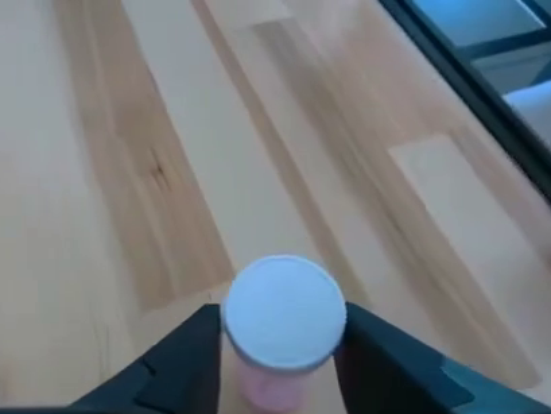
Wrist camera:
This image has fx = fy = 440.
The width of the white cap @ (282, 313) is 2.6 centimetres.
